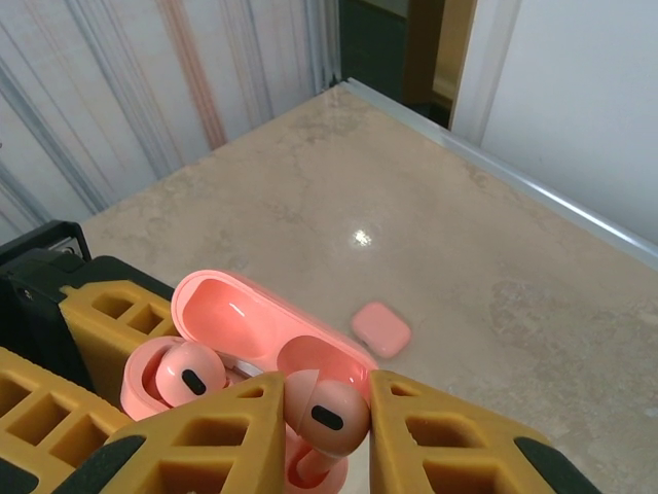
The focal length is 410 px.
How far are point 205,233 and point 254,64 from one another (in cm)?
32.4

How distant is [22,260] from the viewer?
0.128 meters

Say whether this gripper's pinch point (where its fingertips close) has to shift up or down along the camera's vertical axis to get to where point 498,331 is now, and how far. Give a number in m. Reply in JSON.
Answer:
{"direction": "down", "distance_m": 0.059}

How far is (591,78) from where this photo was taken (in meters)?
0.500

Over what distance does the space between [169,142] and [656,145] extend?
68.4 cm

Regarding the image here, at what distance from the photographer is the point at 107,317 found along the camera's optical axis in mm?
117

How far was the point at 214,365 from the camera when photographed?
93mm

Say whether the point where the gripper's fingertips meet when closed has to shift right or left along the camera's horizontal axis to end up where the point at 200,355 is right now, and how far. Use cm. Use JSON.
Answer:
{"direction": "left", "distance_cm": 2.9}

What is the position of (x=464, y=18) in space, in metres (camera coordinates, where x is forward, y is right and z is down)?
(0.587, 0.201, -0.331)

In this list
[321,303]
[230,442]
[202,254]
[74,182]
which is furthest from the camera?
[74,182]

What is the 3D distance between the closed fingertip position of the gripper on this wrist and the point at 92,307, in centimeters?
7.5

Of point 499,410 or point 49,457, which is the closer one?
point 49,457

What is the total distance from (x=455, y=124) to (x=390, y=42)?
2066 mm

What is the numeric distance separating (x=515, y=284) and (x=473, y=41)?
373 millimetres

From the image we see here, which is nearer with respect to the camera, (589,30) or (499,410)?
(499,410)

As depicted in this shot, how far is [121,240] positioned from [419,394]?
0.557 metres

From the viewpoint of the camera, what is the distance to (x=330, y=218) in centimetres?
54.5

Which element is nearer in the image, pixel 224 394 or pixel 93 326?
pixel 224 394

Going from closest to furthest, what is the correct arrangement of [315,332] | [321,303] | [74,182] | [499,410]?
[315,332]
[499,410]
[321,303]
[74,182]

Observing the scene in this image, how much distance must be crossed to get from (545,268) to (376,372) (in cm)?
45.6

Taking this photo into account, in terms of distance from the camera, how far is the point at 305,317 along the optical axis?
0.104 meters

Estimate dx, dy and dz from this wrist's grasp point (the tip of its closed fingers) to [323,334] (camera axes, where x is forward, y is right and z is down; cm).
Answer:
(0.8, -0.1, -1.1)

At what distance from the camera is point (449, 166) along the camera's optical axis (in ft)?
1.940

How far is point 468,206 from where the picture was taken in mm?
542

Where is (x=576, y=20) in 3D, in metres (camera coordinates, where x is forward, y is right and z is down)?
(0.479, 0.298, -0.267)

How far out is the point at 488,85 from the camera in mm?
622

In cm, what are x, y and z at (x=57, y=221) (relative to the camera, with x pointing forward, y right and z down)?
(15.6, -10.5, -0.9)
